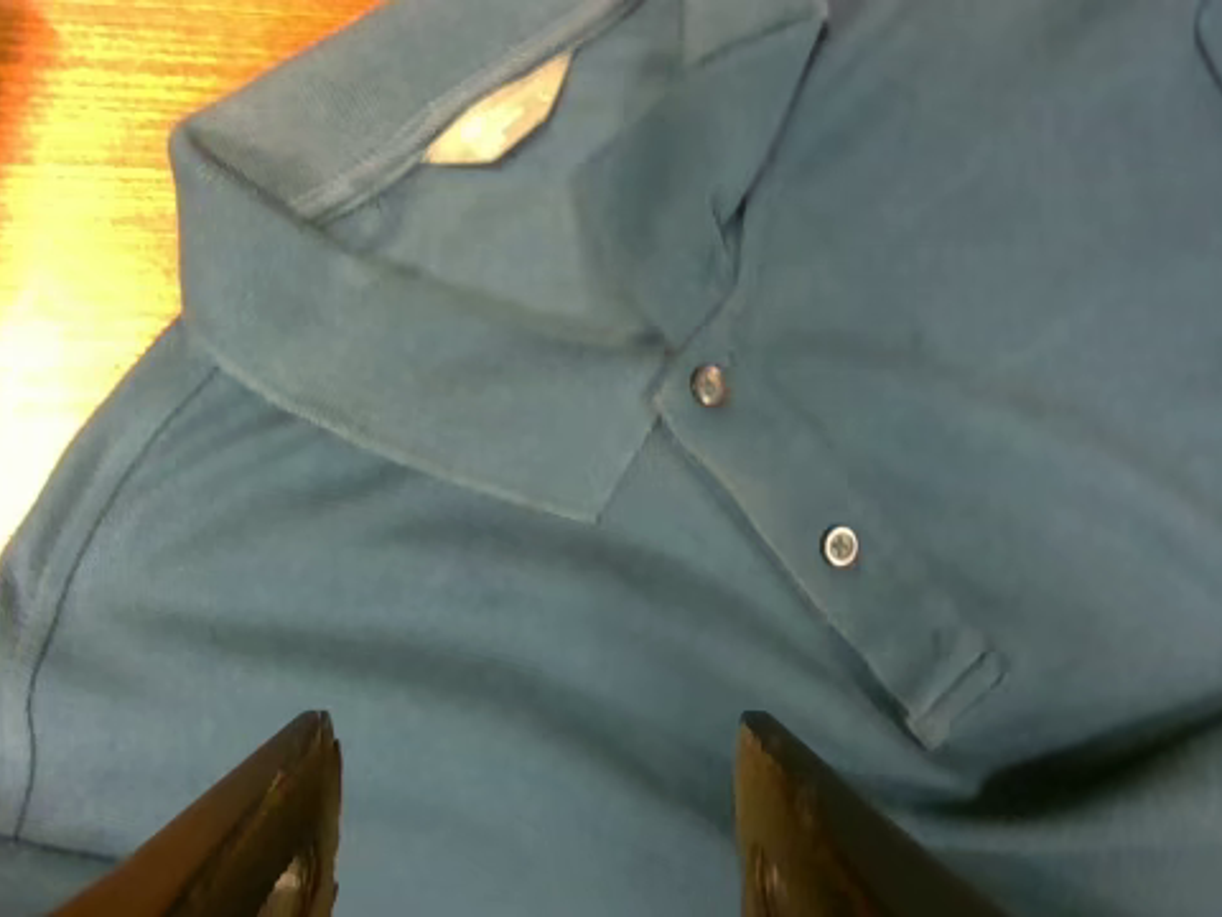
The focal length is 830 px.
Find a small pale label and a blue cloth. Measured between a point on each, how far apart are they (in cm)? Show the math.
Small pale label: pixel (510, 113), depth ≈ 23.4 cm
Blue cloth: pixel (976, 215), depth ≈ 25.5 cm
Gap across the image ≈ 14.5 cm
Depth gap = 25.5 - 23.4 = 2.1 cm
Straight-line distance = √(gap across the image² + depth gap²) = √(14.5² + 2.1²) = 14.7 cm
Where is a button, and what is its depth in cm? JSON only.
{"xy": [709, 385], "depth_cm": 24.0}
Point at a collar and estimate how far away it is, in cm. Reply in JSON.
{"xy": [487, 393], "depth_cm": 23.1}
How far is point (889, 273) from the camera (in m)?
0.25
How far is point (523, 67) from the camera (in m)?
0.23
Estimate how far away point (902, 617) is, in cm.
24.7
